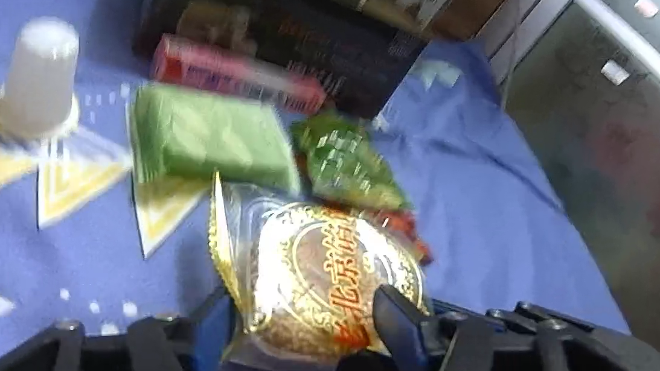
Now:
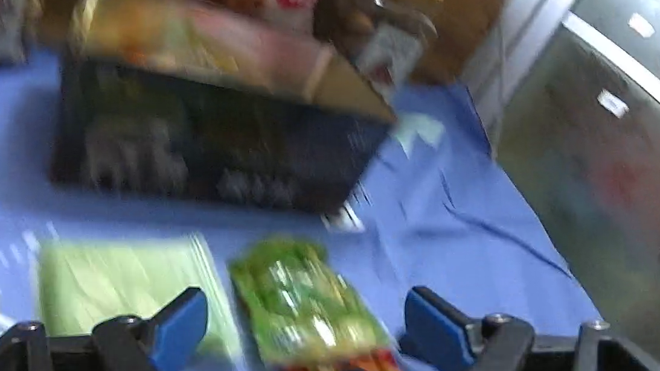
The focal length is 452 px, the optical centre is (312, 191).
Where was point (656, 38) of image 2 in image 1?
[659, 18]
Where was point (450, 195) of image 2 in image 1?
[465, 124]
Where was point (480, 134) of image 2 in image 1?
[492, 87]
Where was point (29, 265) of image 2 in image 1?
[123, 108]
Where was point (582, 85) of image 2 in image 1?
[588, 53]
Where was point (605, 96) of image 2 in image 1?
[608, 66]
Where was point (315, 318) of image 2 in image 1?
[356, 174]
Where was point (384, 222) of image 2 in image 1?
[410, 129]
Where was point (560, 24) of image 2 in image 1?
out of view
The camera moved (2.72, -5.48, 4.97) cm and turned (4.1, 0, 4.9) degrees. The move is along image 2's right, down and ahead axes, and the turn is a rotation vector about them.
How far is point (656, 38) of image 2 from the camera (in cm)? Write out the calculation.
Match in image 1: (659, 18)
Lens distortion: too large to triangulate
Estimated depth ≈ 43.6 cm
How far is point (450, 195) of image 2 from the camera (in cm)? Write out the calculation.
Match in image 1: (465, 124)
Lens distortion: too large to triangulate
Estimated depth ≈ 42.7 cm
